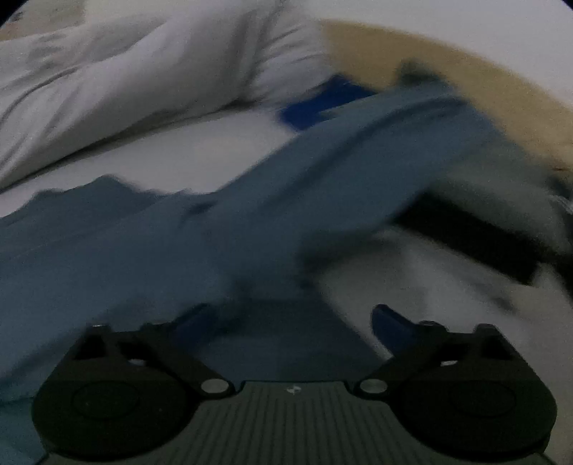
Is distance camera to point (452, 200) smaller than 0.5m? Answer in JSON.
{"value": true}
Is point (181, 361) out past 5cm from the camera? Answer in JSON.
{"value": true}
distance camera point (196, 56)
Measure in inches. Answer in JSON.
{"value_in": 14.9}
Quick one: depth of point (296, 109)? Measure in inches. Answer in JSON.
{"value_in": 23.5}
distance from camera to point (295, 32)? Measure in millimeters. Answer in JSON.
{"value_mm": 537}
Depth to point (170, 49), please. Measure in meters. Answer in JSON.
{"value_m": 0.332}
